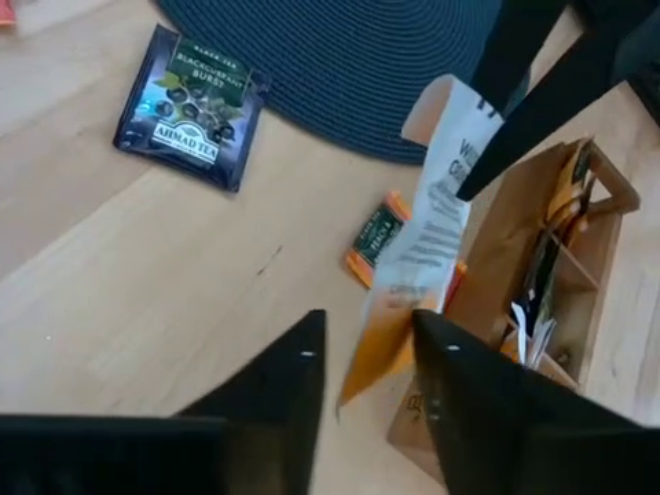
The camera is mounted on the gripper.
true width of the dark blackcurrant packet at (193, 109): 6.4 cm.
larger camera distance the white packet printed TAZO at (453, 123) or the dark blackcurrant packet at (193, 109): The dark blackcurrant packet.
